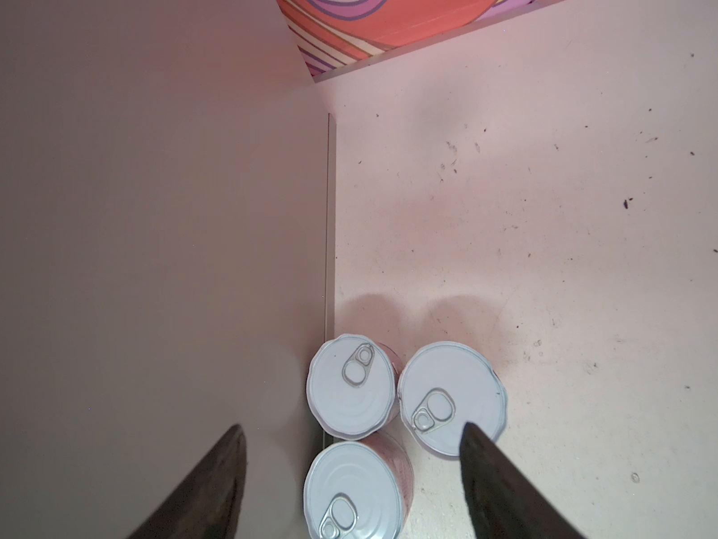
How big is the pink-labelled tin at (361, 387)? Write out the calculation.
Real size ≈ 7.5 cm
Edges: (306, 383), (396, 391)
Apparent size = √((396 - 306)² + (391 - 383)²) = 90 px
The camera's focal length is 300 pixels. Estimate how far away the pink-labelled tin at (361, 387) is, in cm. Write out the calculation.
Distance = focal length × real size / apparent size = 300 × 7.5 / 90 = 25.0 cm
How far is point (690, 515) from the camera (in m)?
0.204
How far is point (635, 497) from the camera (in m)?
0.215
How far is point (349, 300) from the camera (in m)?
0.330
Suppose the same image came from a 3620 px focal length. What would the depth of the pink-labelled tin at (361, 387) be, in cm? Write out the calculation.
Distance = focal length × real size / apparent size = 3620 × 7.5 / 90 = 301.7 cm
